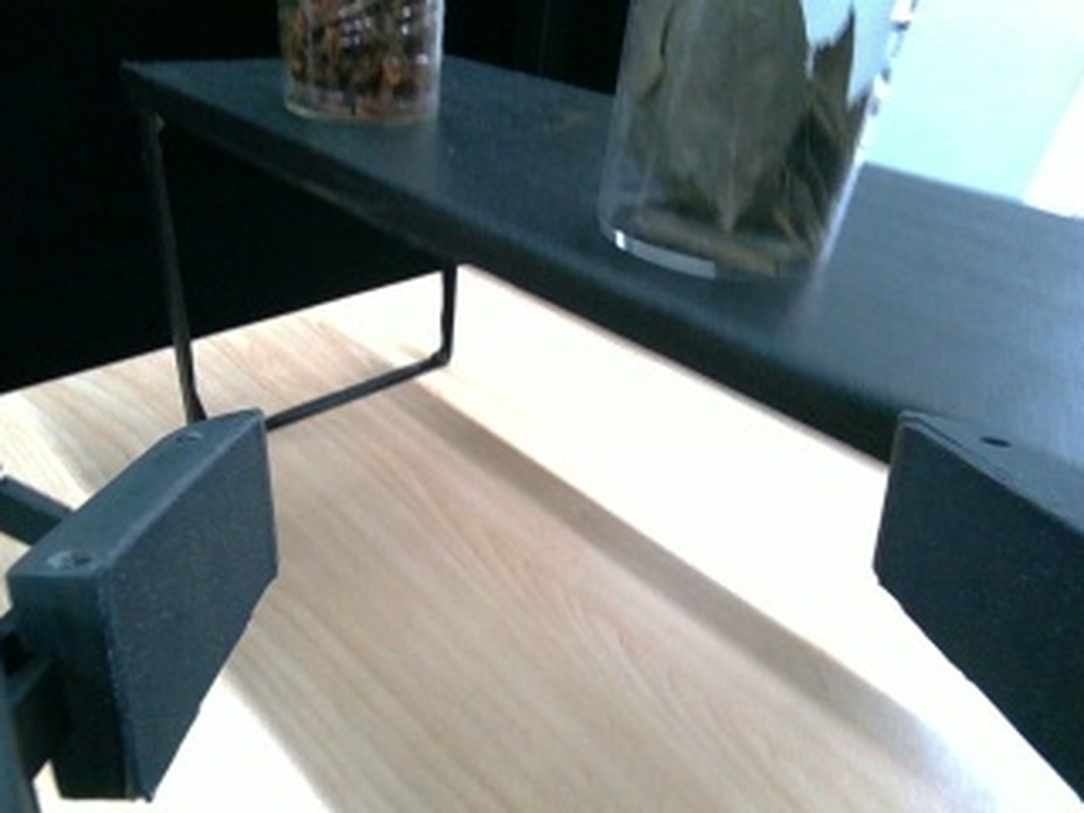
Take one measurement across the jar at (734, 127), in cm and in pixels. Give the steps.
True size ≈ 5.9 cm
Edge pixels: (613, 108), (854, 147)
Size in the image = √((854 − 613)² + (147 − 108)²) = 244 px
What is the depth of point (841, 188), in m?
0.182
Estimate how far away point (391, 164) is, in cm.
24.1
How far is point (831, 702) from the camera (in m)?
0.336
